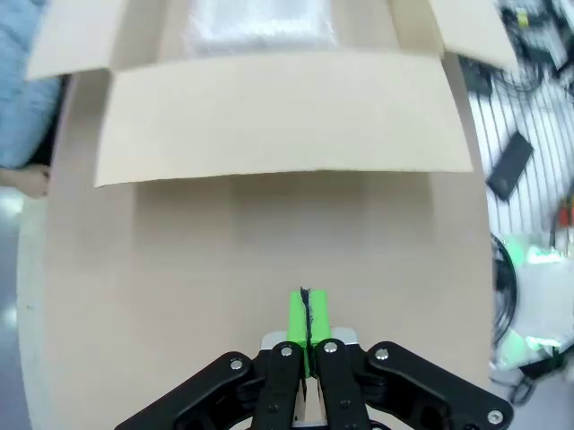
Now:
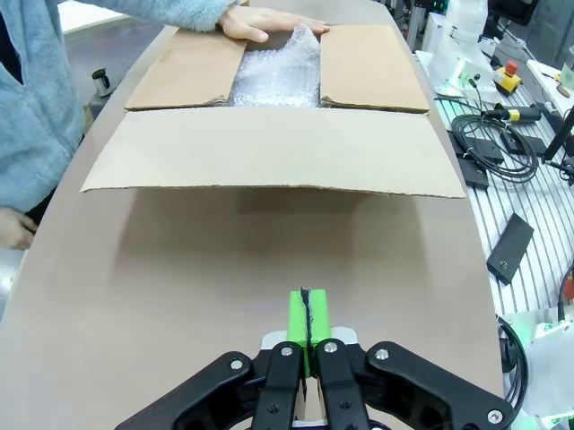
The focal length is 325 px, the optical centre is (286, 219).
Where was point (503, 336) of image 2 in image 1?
[497, 257]
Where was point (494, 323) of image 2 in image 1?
[489, 261]
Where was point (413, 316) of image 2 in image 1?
[417, 254]
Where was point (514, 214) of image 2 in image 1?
[517, 132]
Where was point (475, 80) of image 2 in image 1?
out of view
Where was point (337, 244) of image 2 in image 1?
[346, 183]
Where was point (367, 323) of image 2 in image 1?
[375, 262]
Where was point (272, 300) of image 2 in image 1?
[287, 245]
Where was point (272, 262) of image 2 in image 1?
[284, 206]
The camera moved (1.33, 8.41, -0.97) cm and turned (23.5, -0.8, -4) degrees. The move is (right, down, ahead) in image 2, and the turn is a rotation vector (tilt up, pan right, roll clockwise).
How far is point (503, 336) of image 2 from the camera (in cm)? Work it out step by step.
Match in image 1: (497, 257)
Lens distortion: too large to triangulate
Estimated depth ≈ 40.4 cm
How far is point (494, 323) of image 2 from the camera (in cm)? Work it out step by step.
Match in image 1: (489, 261)
Lens distortion: too large to triangulate
Estimated depth ≈ 29.7 cm
